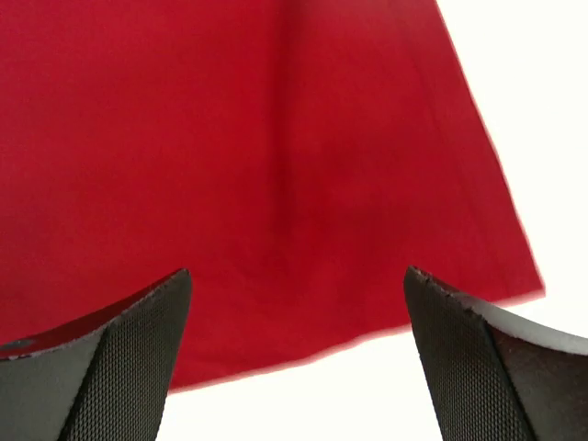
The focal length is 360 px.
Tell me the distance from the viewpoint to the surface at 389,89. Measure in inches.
9.2

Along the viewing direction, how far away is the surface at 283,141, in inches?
9.9

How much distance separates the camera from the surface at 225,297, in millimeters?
291

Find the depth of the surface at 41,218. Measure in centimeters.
29.9

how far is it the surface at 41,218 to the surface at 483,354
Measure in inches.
13.4

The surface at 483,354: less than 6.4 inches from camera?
Yes.

